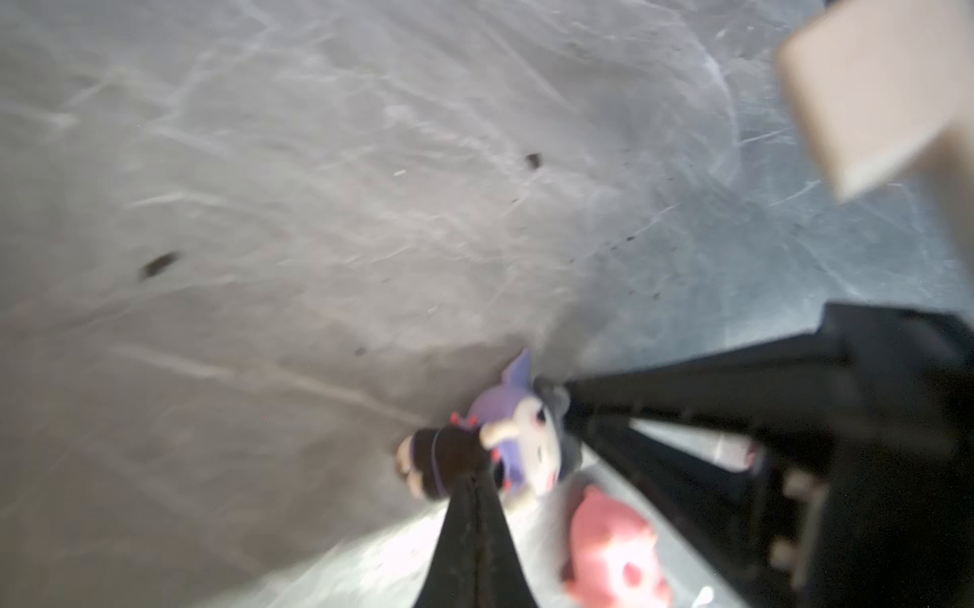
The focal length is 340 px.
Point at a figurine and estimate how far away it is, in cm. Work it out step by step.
Pixel: (617, 579)
Edge pixels: (570, 546), (655, 546)
Apparent span = 655 − 570 = 85 px
Physical span ≈ 3.0 cm
Depth = focal length × physical span / apparent span = 340 × 3.0 / 85 = 12.0 cm
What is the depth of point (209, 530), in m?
0.105
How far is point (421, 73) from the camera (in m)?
0.142
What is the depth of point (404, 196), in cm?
13.4
